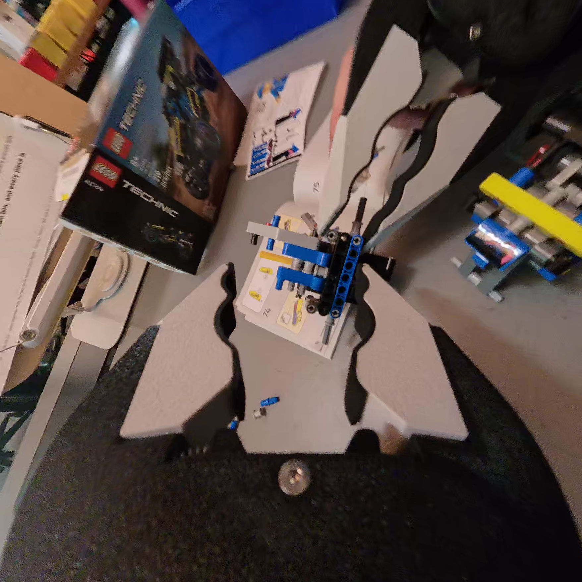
farther one between the point at (x=108, y=133) and the point at (x=82, y=57) = point at (x=82, y=57)
estimated 3D distance, the point at (x=108, y=133) to the point at (x=566, y=52) (centimeters) = 37.8
deeper of the point at (x=13, y=128) and the point at (x=538, y=350) = point at (x=13, y=128)
